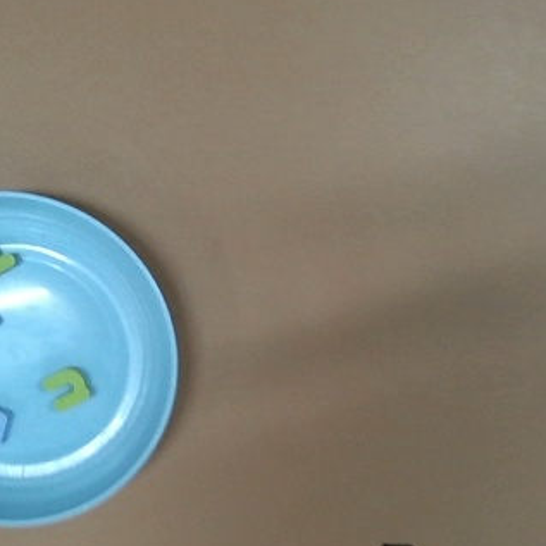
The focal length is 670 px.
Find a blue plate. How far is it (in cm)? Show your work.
Position in the image: (6, 340)
Edge pixels: (6, 193), (6, 524)
Size in pixels = 524 - 193 = 331 px
True size ≈ 20.0 cm
Distance = focal length * true size / size in pixels = 670 * 20.0 / 331 = 40.5 cm
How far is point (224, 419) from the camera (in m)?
0.429
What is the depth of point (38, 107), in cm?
39.7
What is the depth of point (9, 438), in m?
0.418
